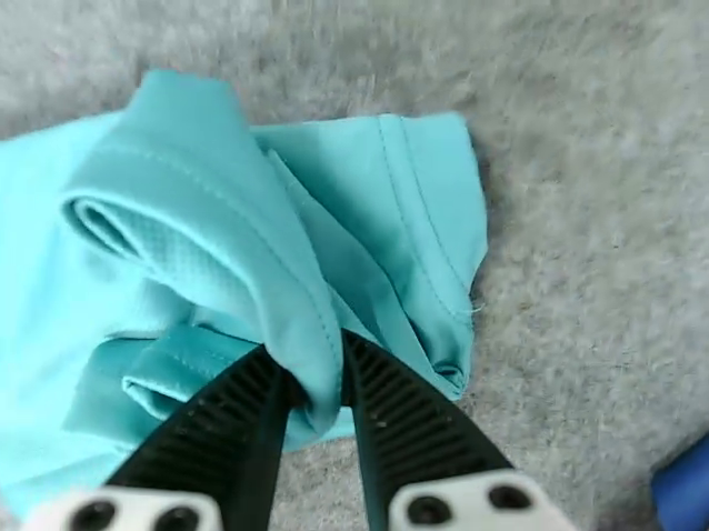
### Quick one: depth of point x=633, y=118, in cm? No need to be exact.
17

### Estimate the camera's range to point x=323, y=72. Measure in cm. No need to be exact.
16

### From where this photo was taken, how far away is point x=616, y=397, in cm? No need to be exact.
20

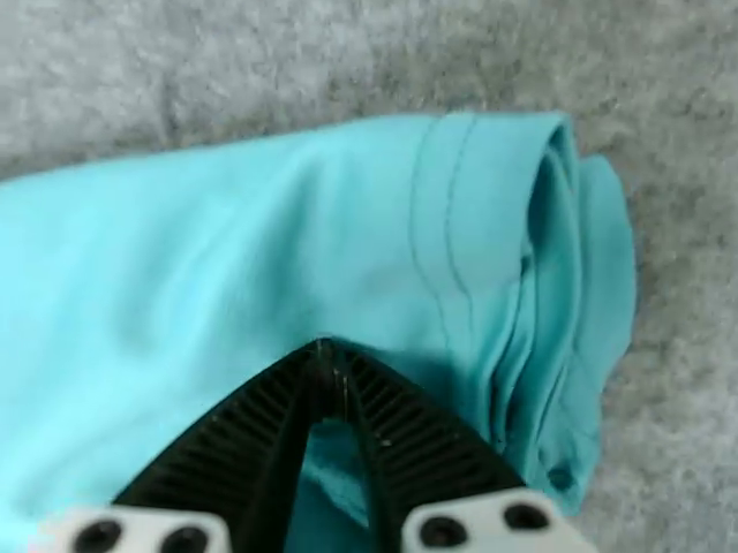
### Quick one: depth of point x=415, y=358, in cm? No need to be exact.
13

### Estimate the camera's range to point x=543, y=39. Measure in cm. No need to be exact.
12

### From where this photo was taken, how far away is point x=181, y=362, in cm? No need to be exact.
12

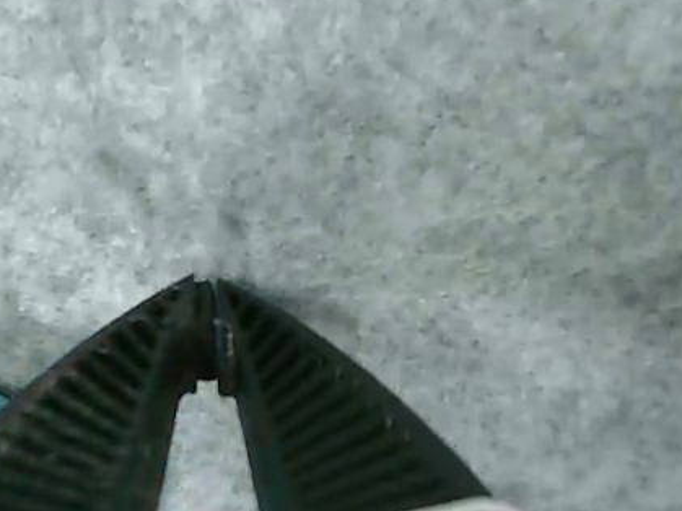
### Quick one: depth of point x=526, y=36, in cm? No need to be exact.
11

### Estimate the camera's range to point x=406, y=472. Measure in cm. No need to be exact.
9

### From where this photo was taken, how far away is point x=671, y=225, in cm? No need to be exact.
12

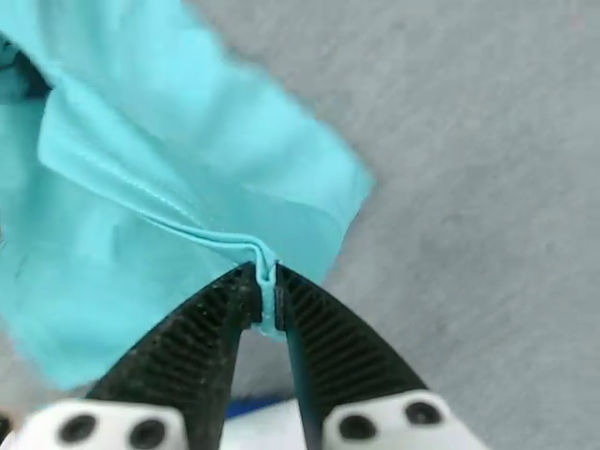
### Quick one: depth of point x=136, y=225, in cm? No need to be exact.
26

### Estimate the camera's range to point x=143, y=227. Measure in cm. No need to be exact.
26

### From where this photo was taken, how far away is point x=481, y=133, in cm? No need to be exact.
33

